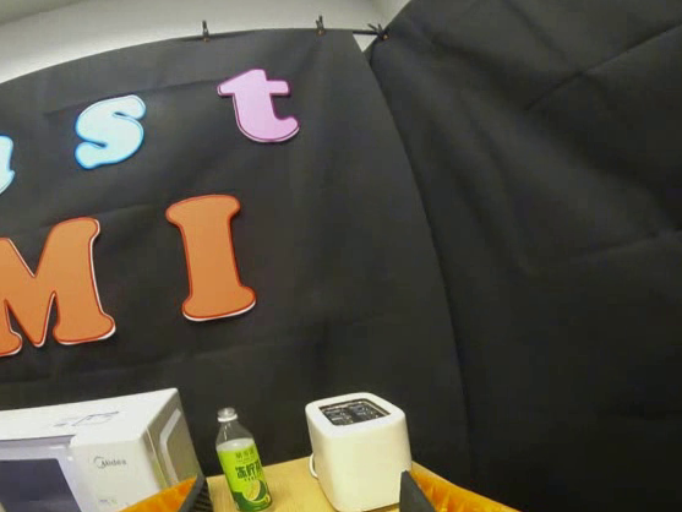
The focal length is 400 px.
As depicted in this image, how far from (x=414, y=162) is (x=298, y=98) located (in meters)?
0.377

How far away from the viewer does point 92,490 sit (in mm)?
253

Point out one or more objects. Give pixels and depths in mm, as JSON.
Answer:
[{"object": "green-labelled bottle", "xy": [241, 466], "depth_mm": 477}, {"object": "white boxy appliance", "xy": [358, 455], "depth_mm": 439}]

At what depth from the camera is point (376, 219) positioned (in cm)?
95.7

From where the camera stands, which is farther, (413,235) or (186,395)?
(413,235)

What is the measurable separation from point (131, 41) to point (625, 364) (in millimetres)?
1825

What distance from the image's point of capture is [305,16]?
140.2 cm

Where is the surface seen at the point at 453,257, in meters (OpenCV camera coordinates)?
(0.282, 0.000, 0.951)

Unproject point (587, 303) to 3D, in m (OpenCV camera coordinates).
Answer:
(0.466, 0.082, 0.629)

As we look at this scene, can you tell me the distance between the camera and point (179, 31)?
120.0cm

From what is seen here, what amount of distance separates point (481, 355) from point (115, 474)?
80.6 centimetres

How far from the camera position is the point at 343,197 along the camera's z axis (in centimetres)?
95.6

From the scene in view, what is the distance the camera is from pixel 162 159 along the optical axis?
84.3cm

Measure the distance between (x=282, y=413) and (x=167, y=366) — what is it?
272 mm

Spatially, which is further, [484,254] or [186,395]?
[484,254]

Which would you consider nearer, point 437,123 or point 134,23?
point 437,123

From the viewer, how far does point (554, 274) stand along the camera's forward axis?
700 millimetres

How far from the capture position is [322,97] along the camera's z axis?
1023mm
